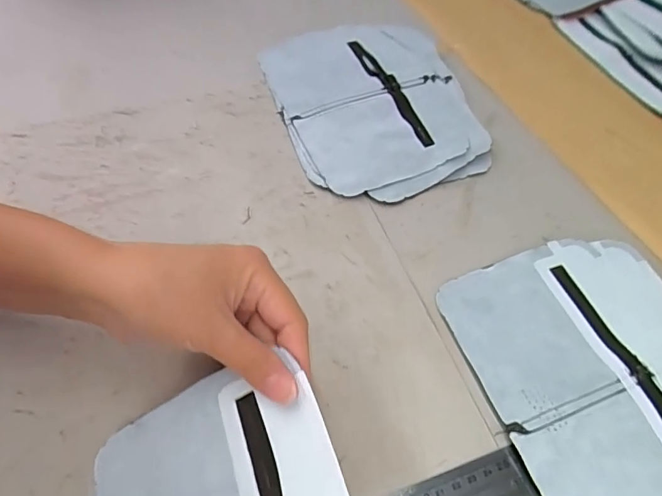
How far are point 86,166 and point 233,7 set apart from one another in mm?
332

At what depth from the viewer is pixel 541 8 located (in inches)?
20.59

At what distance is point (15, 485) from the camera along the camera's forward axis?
0.25 metres

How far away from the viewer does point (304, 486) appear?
21.2 centimetres

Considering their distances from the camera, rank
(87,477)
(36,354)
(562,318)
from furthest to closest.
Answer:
(562,318) → (36,354) → (87,477)

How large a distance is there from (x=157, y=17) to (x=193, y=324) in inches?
19.80

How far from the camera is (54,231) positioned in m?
0.24

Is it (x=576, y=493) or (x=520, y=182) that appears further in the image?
(x=520, y=182)

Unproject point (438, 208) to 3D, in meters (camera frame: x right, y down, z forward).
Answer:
(0.085, -0.031, 0.371)

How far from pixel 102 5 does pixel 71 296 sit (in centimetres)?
51.0

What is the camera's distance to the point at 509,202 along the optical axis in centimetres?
37.6

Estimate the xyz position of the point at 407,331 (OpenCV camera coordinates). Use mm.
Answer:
(51, 55, 312)

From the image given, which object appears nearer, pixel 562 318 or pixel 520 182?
pixel 562 318

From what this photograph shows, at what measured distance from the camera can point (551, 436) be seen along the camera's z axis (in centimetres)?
27.0

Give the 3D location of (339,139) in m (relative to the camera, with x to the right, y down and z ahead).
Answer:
(0.007, -0.089, 0.385)

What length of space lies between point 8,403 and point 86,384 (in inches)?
1.65

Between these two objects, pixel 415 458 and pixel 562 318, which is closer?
pixel 415 458

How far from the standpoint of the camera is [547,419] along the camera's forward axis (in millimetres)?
275

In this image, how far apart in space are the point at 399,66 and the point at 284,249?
22.3cm

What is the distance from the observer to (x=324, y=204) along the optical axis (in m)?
0.37

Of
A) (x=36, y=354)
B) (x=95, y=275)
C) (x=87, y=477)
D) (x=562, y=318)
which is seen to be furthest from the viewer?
(x=562, y=318)

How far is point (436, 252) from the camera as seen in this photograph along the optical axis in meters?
0.35

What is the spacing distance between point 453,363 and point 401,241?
98mm
